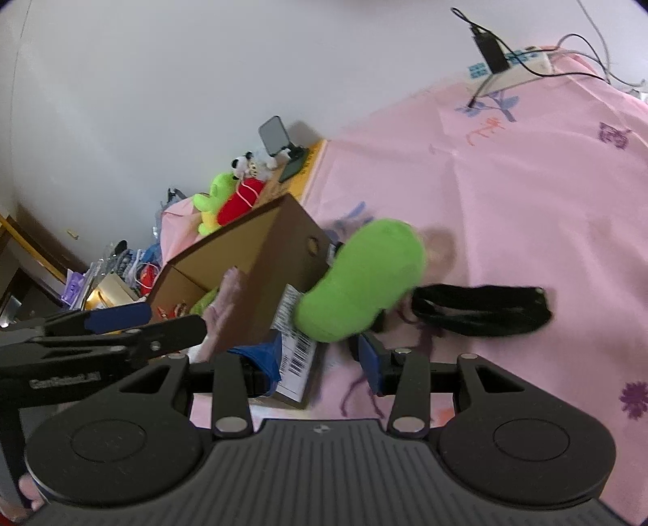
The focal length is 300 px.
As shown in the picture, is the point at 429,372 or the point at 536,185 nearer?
the point at 429,372

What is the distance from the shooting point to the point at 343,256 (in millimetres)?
264

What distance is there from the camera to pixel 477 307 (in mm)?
207

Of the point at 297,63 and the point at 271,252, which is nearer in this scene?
the point at 271,252

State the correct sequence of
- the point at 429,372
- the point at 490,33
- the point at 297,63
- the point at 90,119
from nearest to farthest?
1. the point at 429,372
2. the point at 490,33
3. the point at 297,63
4. the point at 90,119

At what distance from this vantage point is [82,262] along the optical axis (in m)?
1.655

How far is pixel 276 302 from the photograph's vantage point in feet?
0.888

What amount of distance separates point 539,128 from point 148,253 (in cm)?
111.3

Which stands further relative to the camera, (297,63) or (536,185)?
(297,63)

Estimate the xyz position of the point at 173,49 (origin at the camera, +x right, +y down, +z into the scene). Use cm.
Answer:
(-37.5, -53.7, 54.2)

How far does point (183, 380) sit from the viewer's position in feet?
0.239

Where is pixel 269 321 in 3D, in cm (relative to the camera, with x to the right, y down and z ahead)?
(-4.7, 5.1, 25.9)

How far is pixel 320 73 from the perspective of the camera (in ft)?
1.854

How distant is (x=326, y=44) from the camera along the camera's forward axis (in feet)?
1.669

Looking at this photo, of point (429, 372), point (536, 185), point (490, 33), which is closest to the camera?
point (429, 372)

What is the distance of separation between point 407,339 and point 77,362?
0.238 meters

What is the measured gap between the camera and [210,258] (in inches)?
18.25

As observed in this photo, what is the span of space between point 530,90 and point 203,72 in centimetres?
70.5

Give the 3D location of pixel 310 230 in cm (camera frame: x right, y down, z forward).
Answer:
(-1.4, -3.8, 33.7)

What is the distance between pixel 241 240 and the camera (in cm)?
41.2

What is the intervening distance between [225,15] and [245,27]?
0.194 ft

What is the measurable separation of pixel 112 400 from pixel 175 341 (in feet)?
0.300

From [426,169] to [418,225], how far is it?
10.3cm
